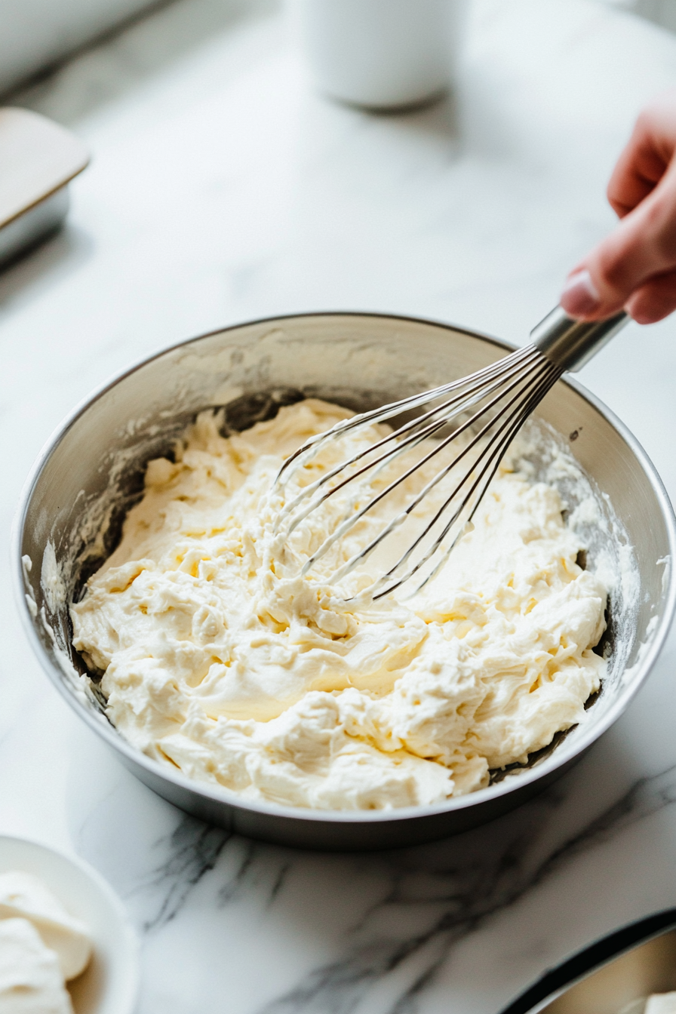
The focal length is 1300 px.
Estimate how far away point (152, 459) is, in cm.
57.6
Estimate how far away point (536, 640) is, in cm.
50.0
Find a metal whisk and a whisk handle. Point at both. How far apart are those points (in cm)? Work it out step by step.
Metal whisk: at (434, 431), depth ≈ 49.4 cm
Whisk handle: at (573, 338), depth ≈ 45.7 cm
Difference across the image ≈ 5.5 cm
Depth difference = 49.4 − 45.7 = 3.7 cm
Straight-line distance = √(difference across the image² + depth difference²) = √(5.5² + 3.7²) = 6.6 cm
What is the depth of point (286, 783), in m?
0.456
